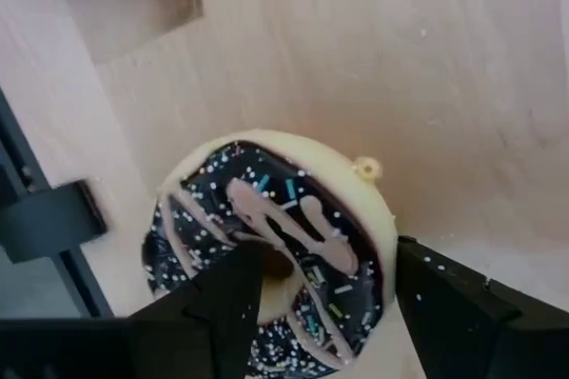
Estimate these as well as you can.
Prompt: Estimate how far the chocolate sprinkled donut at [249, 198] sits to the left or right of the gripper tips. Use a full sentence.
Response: The left-right offset of the chocolate sprinkled donut at [249, 198] with respect to the end effector is 2.3 centimeters left.

